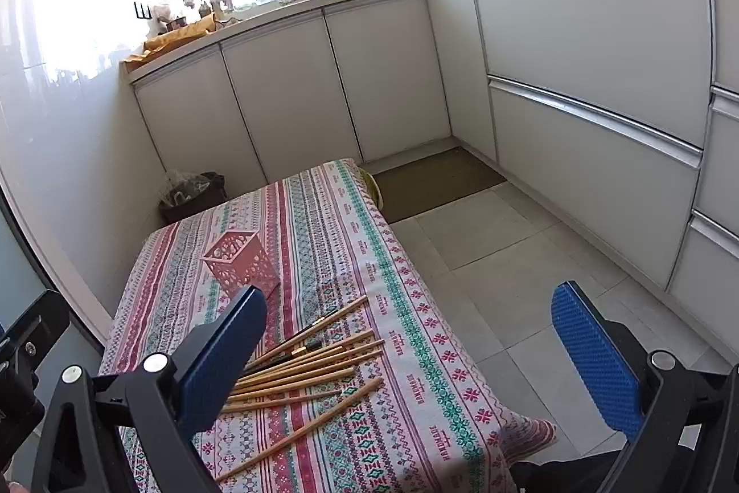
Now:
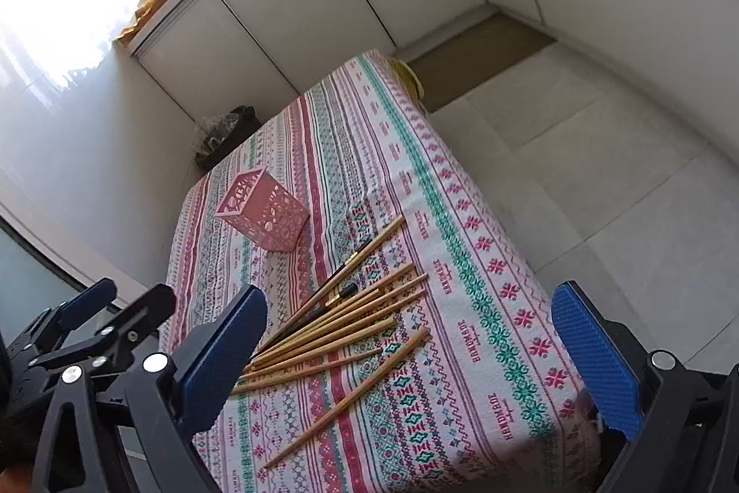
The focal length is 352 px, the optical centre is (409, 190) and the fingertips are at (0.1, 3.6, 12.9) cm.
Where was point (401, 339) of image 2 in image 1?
[358, 385]
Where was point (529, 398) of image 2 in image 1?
[462, 430]
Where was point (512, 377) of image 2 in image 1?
[449, 414]
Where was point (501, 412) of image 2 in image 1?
[440, 439]
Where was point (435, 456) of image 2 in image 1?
[384, 473]
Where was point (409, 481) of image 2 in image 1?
out of view
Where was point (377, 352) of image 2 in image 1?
[336, 393]
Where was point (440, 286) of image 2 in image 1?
[394, 350]
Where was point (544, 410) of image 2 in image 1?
[475, 438]
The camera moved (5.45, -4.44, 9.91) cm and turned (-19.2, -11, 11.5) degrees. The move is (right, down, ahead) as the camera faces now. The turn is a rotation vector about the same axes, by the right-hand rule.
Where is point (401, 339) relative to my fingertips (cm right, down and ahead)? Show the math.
Match in image 1: (358, 385)
Lens distortion: too large to triangulate
Depth by eye ~ 29.9 cm
Right of the camera ~ -0.8 cm
Down from the camera ~ 13.5 cm
Offset = (right, down, depth) - fingertips = (-0.8, 13.5, 29.9) - (0.1, 3.6, 12.9) = (-0.9, 9.9, 17.0) cm
Is that point where the fingertips would close? no
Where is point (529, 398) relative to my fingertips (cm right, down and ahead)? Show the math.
Match in image 1: (462, 430)
Lens distortion: too large to triangulate
Depth by eye ~ 21.4 cm
Right of the camera ~ 8.7 cm
Down from the camera ~ 15.2 cm
Offset = (right, down, depth) - fingertips = (8.7, 15.2, 21.4) - (0.1, 3.6, 12.9) = (8.6, 11.6, 8.5) cm
Is that point where the fingertips would close? no
